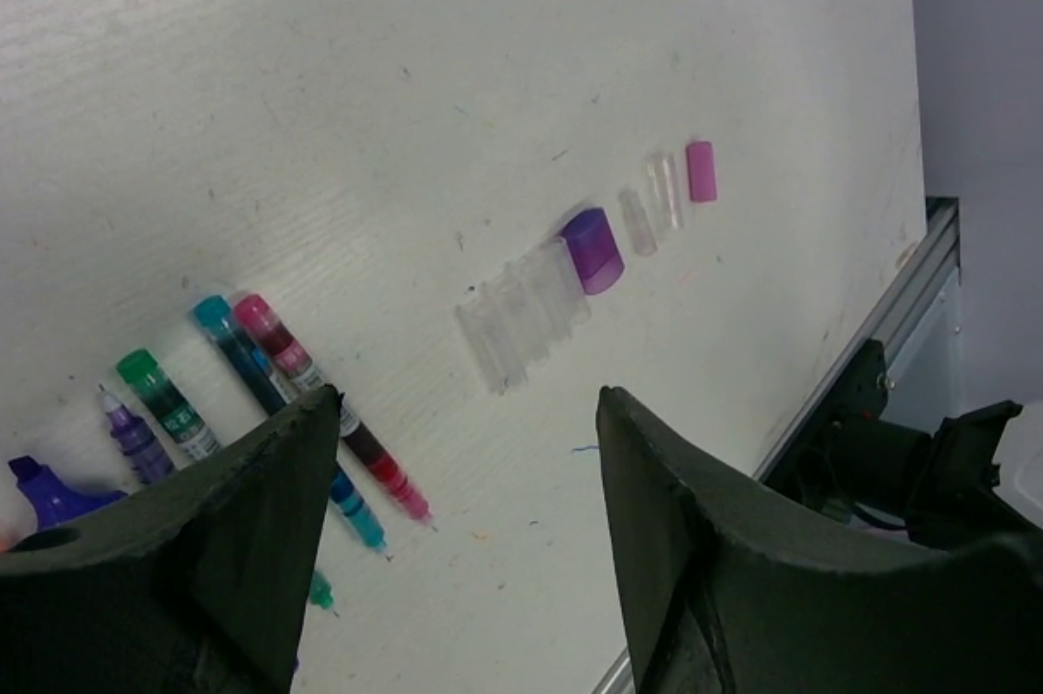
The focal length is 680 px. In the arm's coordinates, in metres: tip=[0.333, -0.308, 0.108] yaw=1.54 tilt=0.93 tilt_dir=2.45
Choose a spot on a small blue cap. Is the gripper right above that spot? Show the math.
Small blue cap: at (214, 315)
Going straight down, the gripper lands at: (300, 323)
Error right in the image ≈ -0.028 m
Error up in the image ≈ 0.007 m
Image right, in the arm's axes = (cos(yaw), sin(yaw)) = (cos(1.54), sin(1.54)) = (0.031, 1.000)
Image up, in the arm's axes = (-sin(yaw), cos(yaw)) = (-1.000, 0.031)
Move = error right · image right + error up · image up = -0.028 · (0.031, 1.000) + 0.007 · (-1.000, 0.031) = (-0.008, -0.028) m
Target = tip + move = (0.333, -0.308) + (-0.008, -0.028) = (0.325, -0.336) m
Distance to move = √((-0.008)² + (-0.028)²) = 0.029 m
Lined up (within 0.02 m)? 0.029 ≥ 0.02, so no
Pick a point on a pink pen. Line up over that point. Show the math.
Pink pen: at (256, 315)
Going straight down, the gripper lands at: (300, 323)
Error right in the image ≈ -0.016 m
Error up in the image ≈ 0.006 m
Image right, in the arm's axes = (cos(yaw), sin(yaw)) = (cos(1.54), sin(1.54)) = (0.031, 1.000)
Image up, in the arm's axes = (-sin(yaw), cos(yaw)) = (-1.000, 0.031)
Move = error right · image right + error up · image up = -0.016 · (0.031, 1.000) + 0.006 · (-1.000, 0.031) = (-0.006, -0.016) m
Target = tip + move = (0.333, -0.308) + (-0.006, -0.016) = (0.327, -0.324) m
Distance to move = √((-0.006)² + (-0.016)²) = 0.017 m
Already lined up (within 0.02 m)? 0.017 < 0.02, so yes
